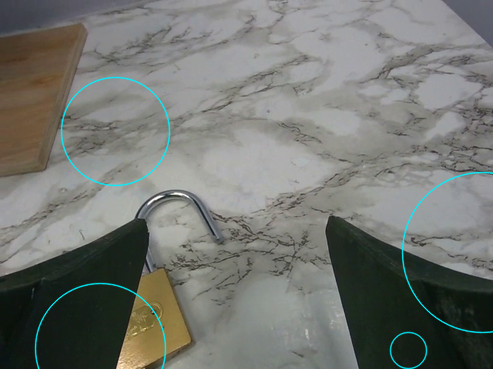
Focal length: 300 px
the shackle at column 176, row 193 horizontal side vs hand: left
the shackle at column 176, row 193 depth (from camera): 9 inches
